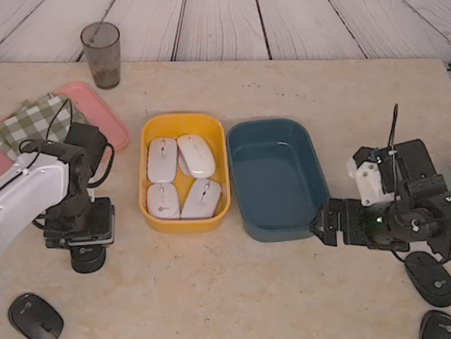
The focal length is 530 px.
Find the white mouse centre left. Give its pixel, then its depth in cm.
(161, 152), 105.0 cm
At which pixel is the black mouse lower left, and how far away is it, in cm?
(29, 314), 84.9 cm
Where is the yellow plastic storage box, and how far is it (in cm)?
(210, 128), 105.0 cm
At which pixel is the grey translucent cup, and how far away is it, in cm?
(102, 40), 118.0 cm
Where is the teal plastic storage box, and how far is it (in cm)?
(274, 183), 117.2 cm
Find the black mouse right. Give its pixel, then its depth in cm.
(440, 334), 82.4 cm
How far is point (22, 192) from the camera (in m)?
0.58
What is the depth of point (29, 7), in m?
1.15
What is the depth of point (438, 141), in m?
1.10
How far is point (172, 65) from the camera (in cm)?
125.9
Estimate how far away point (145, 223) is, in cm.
96.1
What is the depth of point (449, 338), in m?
0.82
